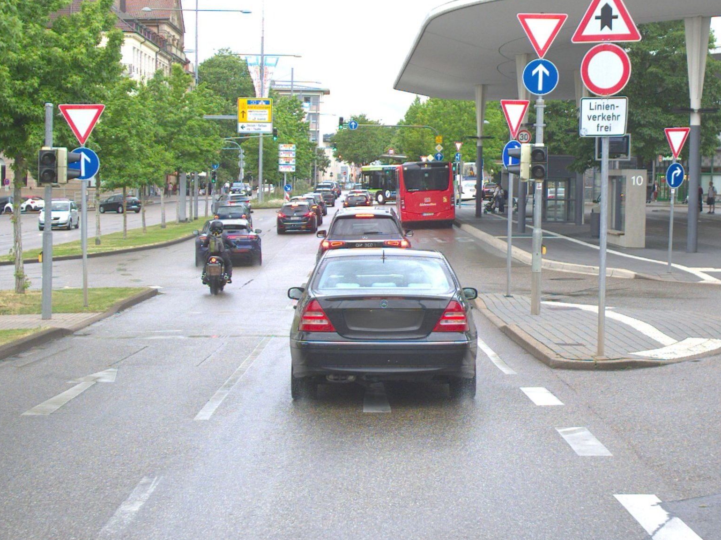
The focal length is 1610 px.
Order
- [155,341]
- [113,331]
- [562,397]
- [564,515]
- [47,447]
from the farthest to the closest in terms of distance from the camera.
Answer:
[113,331] → [155,341] → [562,397] → [47,447] → [564,515]

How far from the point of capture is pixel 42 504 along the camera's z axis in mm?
9302

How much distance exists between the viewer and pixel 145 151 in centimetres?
6127

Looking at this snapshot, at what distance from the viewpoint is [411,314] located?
1350 centimetres

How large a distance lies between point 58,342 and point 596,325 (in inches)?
302

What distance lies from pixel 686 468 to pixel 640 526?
2059mm

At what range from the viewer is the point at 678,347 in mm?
20187

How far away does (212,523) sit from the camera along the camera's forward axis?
8.91m

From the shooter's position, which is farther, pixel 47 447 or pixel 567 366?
pixel 567 366

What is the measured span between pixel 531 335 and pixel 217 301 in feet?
35.9

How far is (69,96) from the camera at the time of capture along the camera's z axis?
3084 centimetres

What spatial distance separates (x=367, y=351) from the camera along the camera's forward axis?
13.4 meters

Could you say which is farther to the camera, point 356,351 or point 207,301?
point 207,301

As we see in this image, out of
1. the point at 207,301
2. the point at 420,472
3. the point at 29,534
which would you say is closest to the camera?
the point at 29,534

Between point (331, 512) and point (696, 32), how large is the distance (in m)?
51.4

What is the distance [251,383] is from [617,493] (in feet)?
24.0

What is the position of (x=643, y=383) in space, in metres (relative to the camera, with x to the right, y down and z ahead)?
(2.86, 1.14, 16.18)

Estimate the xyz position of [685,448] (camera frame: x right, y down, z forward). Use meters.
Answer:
(2.31, 1.27, 11.42)

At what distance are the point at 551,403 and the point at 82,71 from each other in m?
18.6

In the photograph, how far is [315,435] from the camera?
483 inches

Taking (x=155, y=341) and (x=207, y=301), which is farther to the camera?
(x=207, y=301)

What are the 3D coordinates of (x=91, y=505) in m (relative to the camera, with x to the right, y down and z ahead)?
(-1.56, 1.36, 9.32)

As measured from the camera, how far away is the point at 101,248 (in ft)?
188
